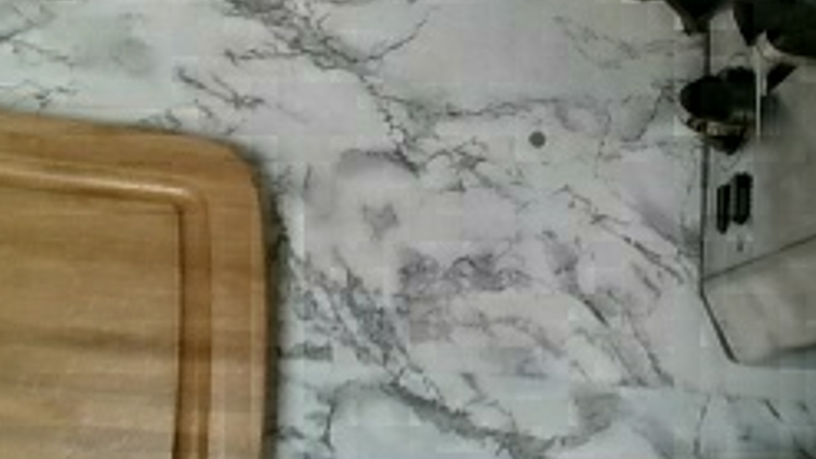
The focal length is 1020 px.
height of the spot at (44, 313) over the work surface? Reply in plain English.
Relative to the work surface, the height of the spot at (44, 313) is 18 millimeters.
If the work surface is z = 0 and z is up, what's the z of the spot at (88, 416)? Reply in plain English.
Relative to the work surface, the height of the spot at (88, 416) is 18 millimeters.
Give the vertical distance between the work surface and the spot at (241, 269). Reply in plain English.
The spot at (241, 269) is 20 millimeters above the work surface.
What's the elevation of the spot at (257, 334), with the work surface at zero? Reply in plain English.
Relative to the work surface, the height of the spot at (257, 334) is 20 millimeters.
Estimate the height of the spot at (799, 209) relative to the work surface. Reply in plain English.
Relative to the work surface, the height of the spot at (799, 209) is 100 millimeters.
